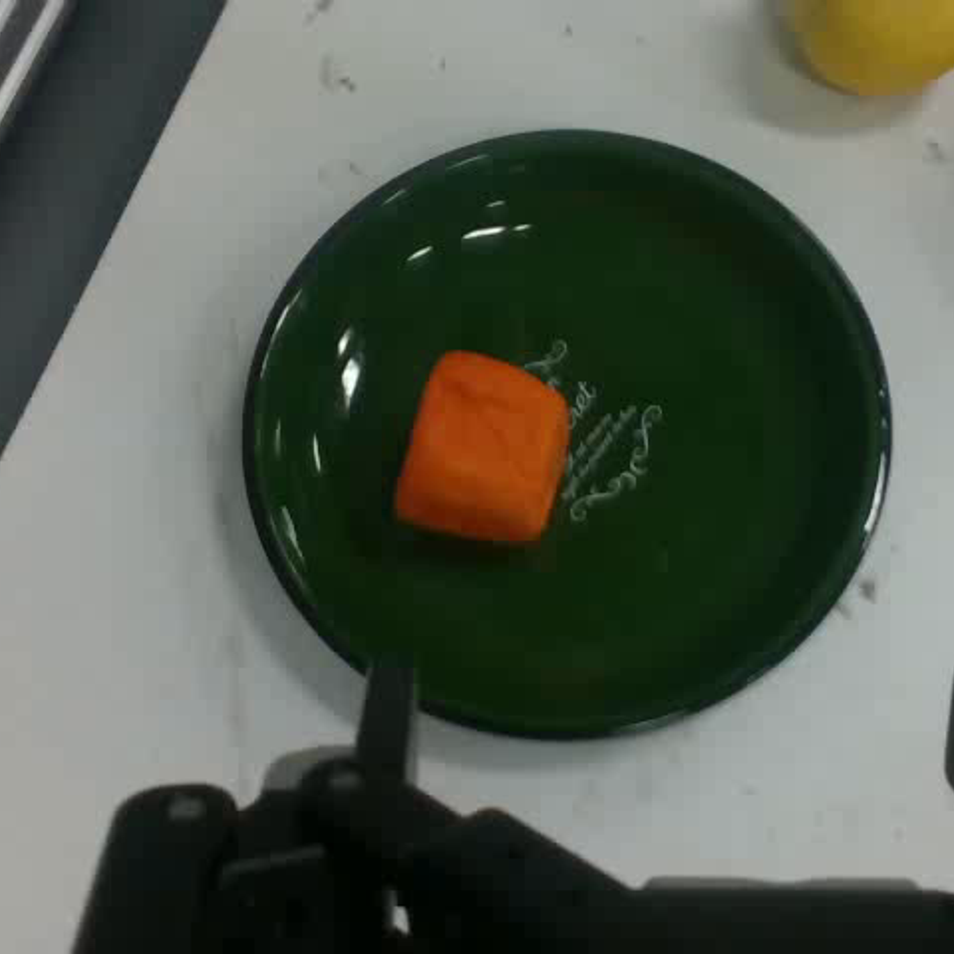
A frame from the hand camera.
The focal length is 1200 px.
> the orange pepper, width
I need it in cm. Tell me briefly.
It measures about 5.3 cm.
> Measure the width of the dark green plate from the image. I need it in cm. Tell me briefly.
About 22.0 cm, judging by the image.
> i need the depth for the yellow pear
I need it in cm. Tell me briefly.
Around 43.0 cm.
